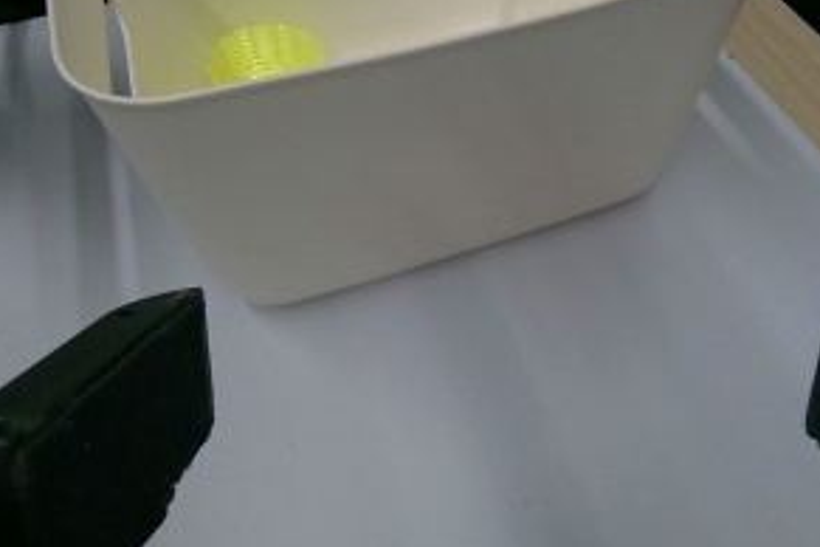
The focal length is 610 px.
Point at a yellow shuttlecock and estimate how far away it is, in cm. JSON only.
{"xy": [271, 49], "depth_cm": 32.9}
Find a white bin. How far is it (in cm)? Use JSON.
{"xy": [486, 117], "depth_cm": 22.8}
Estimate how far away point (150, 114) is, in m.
0.18
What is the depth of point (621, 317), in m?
0.30
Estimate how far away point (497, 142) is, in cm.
24.5
